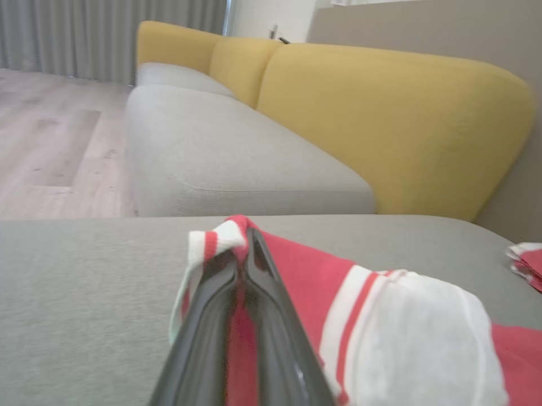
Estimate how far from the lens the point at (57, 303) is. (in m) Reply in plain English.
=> The depth of the point at (57, 303) is 0.18 meters.
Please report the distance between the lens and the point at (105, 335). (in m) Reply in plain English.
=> The distance from the camera to the point at (105, 335) is 0.17 meters.
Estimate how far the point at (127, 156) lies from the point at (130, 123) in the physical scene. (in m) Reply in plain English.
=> The actual distance between the point at (130, 123) and the point at (127, 156) is close to 0.36 meters.
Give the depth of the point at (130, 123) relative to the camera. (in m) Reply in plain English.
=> Seen from the camera, the point at (130, 123) lies at a depth of 1.03 meters.
